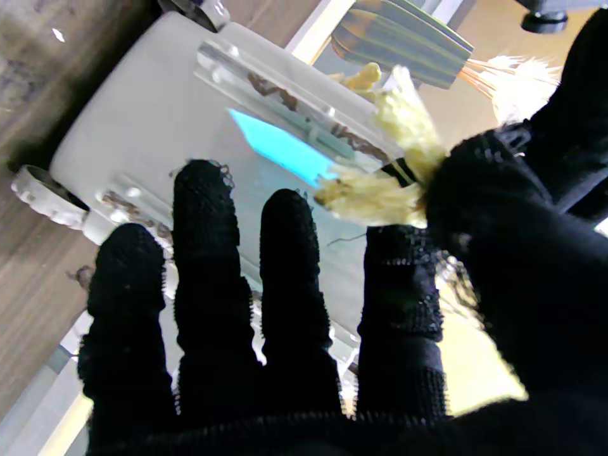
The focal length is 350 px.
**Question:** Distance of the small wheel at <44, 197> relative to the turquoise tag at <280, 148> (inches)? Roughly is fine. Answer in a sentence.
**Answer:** The turquoise tag at <280, 148> and the small wheel at <44, 197> sit about 6 inches from each other.

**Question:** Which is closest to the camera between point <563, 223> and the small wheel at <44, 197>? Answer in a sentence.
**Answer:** Checking point <563, 223> against the small wheel at <44, 197>, the one with less depth is point <563, 223>.

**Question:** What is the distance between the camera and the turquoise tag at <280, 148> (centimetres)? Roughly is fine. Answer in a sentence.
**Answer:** In this image, the depth of the turquoise tag at <280, 148> is roughly 23 centimetres.

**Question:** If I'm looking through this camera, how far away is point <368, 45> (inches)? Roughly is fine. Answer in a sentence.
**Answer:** Looking through the camera, point <368, 45> is about 20 inches away.

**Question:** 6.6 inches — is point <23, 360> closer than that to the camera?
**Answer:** no

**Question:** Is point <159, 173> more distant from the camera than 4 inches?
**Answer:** yes

